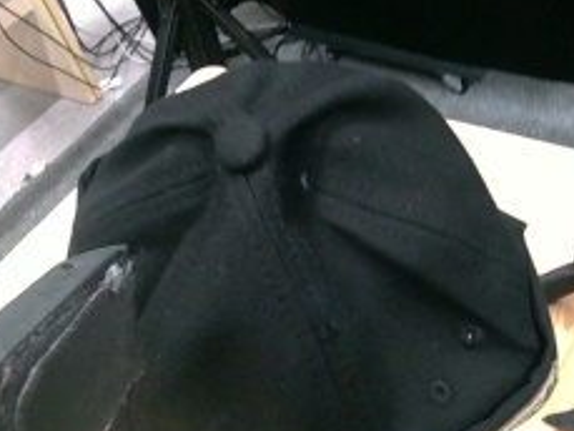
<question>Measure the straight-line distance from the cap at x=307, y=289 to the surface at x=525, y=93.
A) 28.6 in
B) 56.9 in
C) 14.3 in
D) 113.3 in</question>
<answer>B) 56.9 in</answer>
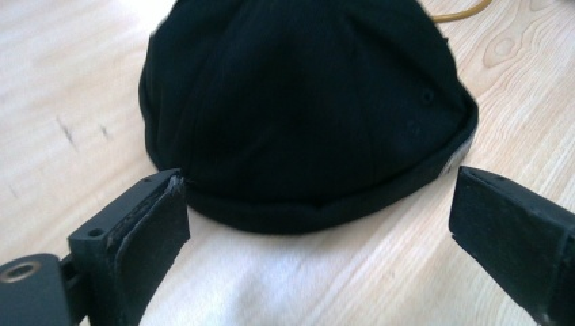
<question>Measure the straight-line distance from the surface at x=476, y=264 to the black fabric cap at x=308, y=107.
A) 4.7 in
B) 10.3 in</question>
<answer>A) 4.7 in</answer>
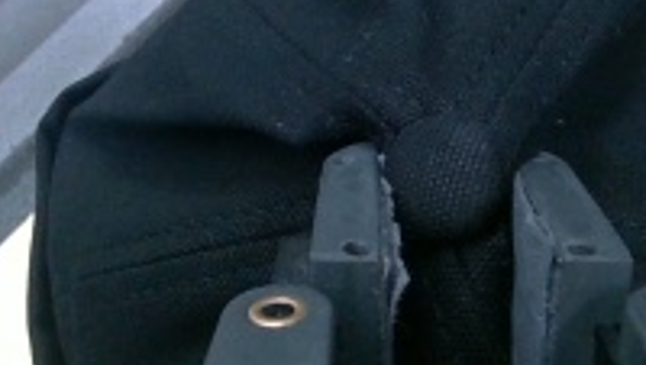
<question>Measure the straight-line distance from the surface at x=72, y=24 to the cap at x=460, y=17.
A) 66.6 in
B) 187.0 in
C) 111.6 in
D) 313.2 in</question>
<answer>A) 66.6 in</answer>
